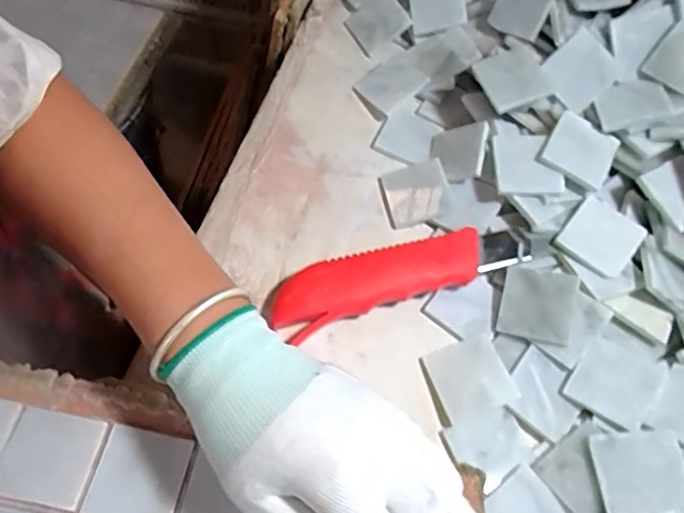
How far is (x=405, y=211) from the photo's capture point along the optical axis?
0.441m

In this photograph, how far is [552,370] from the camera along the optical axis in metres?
0.389

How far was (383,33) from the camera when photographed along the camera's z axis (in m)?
0.513

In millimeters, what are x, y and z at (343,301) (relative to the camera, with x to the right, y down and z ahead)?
(1, 29, 376)

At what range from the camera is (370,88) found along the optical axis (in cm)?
49.2

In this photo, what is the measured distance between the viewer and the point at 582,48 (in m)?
0.438

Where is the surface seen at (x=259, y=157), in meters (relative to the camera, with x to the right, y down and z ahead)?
(-0.066, -0.079, 0.453)

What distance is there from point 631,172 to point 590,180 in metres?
0.048

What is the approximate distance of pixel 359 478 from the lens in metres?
0.261

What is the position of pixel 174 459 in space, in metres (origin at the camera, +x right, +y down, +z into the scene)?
(-0.094, 0.113, 0.327)

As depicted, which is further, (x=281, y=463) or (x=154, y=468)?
(x=154, y=468)

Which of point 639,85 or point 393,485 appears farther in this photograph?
point 639,85

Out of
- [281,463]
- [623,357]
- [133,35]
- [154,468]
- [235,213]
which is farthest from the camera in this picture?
[133,35]

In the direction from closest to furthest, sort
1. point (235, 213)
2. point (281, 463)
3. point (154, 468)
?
point (281, 463) → point (154, 468) → point (235, 213)

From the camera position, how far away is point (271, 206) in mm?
433

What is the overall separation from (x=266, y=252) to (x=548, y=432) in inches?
8.68

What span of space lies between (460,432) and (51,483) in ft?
0.777

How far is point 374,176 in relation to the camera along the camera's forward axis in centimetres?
45.8

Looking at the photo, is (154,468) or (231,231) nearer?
(154,468)

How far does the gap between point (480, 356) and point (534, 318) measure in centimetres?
4.6

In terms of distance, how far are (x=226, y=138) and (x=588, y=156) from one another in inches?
23.59

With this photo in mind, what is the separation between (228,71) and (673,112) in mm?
938

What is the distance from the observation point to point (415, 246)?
400 millimetres
